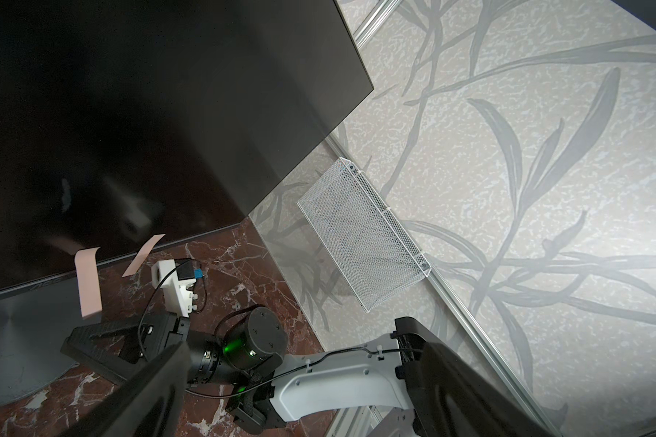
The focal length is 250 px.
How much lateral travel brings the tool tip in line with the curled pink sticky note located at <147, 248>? 21.5 cm left, more or less.
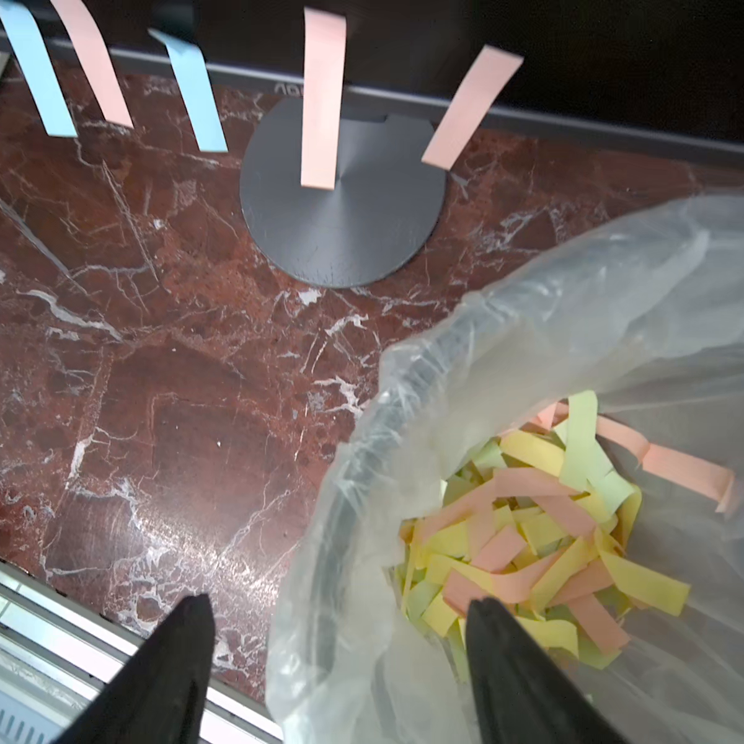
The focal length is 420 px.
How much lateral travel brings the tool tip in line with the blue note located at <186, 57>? 8.4 cm left, more or less.
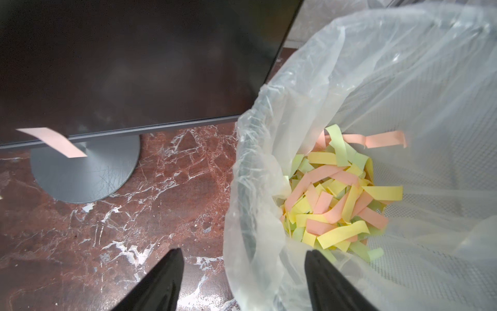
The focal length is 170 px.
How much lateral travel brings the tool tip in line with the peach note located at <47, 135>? 18.5 cm left, more or less.
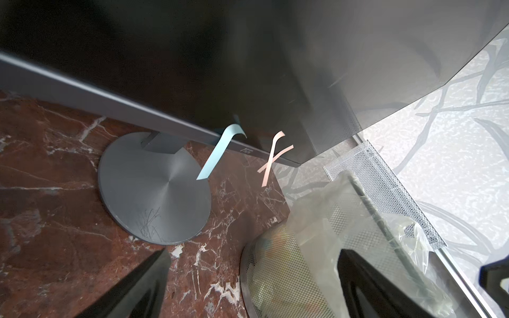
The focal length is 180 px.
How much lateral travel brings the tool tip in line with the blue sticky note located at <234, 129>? 1.9 cm left, more or less.
